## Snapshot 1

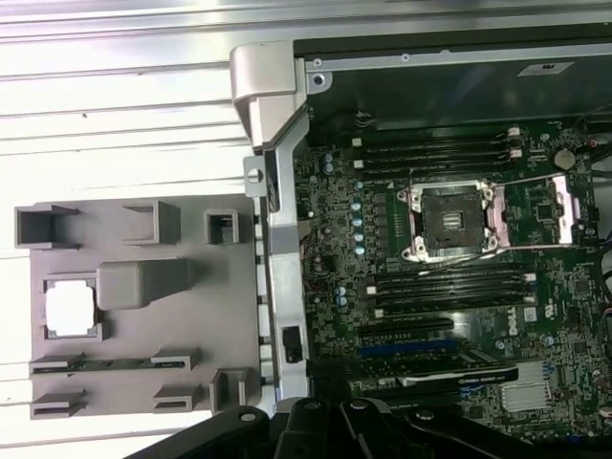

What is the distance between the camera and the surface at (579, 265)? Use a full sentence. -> The estimated depth of the surface at (579, 265) from the camera is 36.3 centimetres.
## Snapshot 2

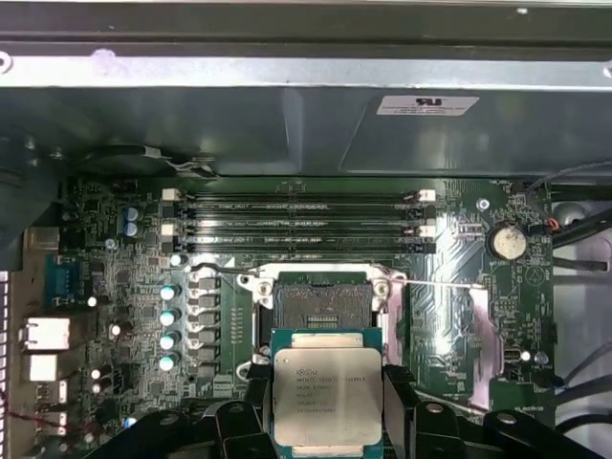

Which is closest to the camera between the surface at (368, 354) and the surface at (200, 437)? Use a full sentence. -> Looking at the surface at (368, 354) and the surface at (200, 437), the camera sits closer to the surface at (200, 437).
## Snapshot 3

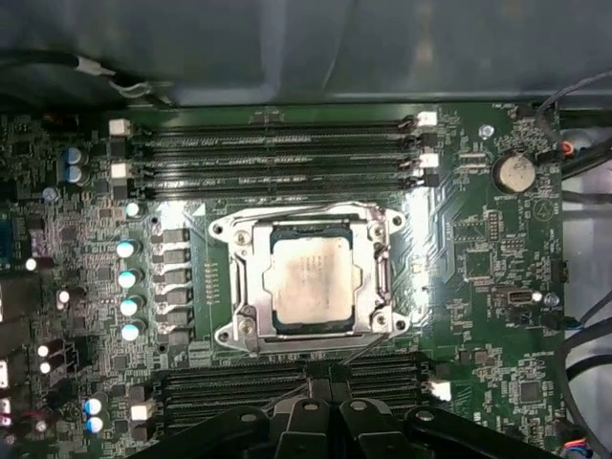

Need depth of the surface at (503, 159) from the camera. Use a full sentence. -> From the viewpoint of this photo, the surface at (503, 159) is 20.5 centimetres away.
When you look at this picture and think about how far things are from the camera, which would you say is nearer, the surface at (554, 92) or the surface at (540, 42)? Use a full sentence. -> The nearer to the camera, of the surface at (554, 92) and the surface at (540, 42), is the surface at (540, 42).
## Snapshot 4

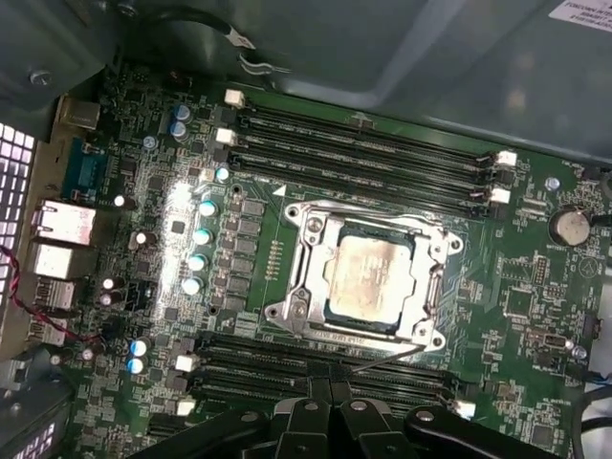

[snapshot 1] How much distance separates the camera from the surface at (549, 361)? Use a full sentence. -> Seen from the camera, the surface at (549, 361) lies at a depth of 35.9 centimetres.
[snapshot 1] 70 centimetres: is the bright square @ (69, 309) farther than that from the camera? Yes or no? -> no
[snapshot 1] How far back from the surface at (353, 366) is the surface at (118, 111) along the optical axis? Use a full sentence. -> The difference in camera distance, the surface at (118, 111) minus the surface at (353, 366), is 6.3 centimetres.
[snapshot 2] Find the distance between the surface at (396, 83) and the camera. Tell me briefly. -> The surface at (396, 83) is at a depth of 8.5 centimetres.
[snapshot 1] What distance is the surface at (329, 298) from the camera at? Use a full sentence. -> From the lens, the surface at (329, 298) is about 35.6 centimetres away.
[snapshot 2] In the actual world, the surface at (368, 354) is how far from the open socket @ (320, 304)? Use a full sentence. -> The distance separating the surface at (368, 354) and the open socket @ (320, 304) is roughly 7.9 centimetres.
